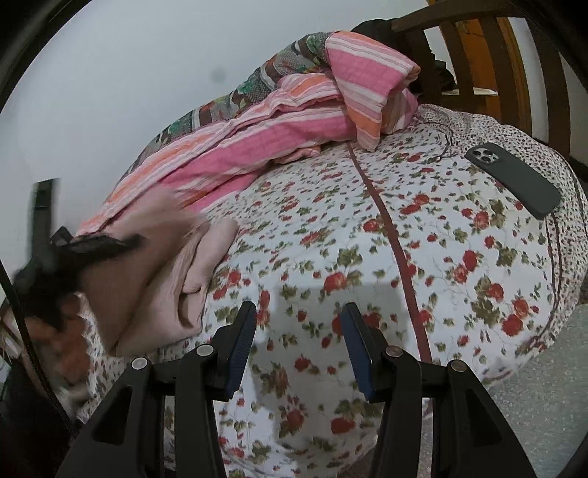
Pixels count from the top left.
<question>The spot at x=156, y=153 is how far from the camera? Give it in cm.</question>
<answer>56.4</answer>
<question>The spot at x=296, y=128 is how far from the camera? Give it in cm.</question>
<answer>48.9</answer>
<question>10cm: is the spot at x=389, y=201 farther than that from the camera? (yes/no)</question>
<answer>Yes.</answer>
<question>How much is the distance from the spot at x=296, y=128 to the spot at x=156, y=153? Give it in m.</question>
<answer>0.447</answer>
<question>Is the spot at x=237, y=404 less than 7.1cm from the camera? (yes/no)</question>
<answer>No.</answer>
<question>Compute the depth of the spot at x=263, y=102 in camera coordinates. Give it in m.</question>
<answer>0.538</answer>
